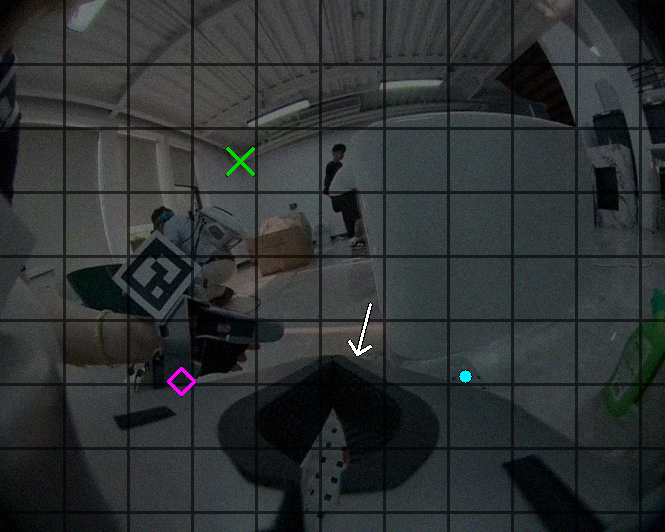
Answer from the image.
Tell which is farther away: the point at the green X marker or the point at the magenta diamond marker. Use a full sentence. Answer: Measured from the camera, the farther of the point at the green X marker and the point at the magenta diamond marker is the point at the green X marker.
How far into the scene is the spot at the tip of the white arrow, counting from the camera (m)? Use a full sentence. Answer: The spot at the tip of the white arrow has a depth from the camera of 0.52 meters.
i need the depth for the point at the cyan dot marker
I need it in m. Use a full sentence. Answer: In camera coordinates, the point at the cyan dot marker has a depth of 0.30 meters.
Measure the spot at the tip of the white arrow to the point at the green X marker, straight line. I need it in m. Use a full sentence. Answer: From the spot at the tip of the white arrow to the point at the green X marker it is 5.05 meters.
